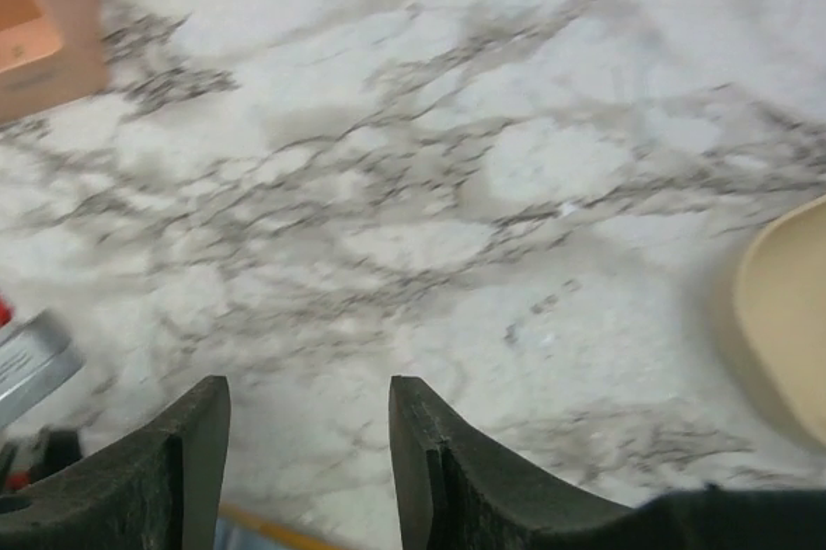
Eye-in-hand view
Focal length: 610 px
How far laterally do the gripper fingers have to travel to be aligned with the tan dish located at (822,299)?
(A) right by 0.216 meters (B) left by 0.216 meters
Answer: A
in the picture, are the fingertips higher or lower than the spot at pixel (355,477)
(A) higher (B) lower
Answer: A
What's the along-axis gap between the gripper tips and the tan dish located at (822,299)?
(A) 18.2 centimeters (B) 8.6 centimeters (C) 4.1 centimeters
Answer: B
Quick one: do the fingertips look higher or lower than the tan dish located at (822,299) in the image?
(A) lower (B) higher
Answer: A
